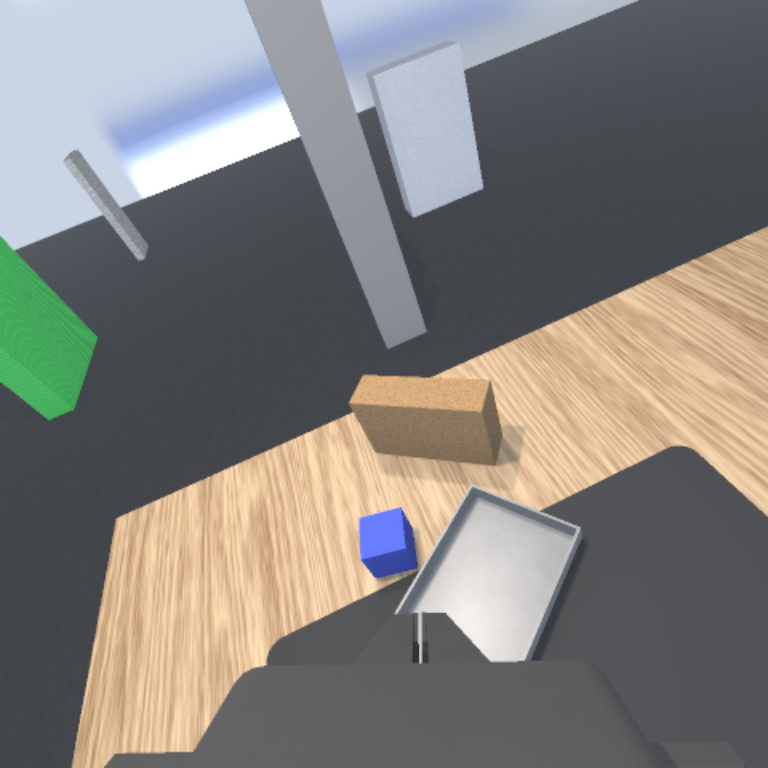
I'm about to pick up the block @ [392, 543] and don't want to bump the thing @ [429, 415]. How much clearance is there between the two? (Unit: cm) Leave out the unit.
7.4
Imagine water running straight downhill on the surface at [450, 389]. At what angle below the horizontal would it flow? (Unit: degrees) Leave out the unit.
0
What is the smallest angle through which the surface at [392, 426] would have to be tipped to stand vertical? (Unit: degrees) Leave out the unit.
0
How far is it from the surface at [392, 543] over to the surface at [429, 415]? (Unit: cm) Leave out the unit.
11.1
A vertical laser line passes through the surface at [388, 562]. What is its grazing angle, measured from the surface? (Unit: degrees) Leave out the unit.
1
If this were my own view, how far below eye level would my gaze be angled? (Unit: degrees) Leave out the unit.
41
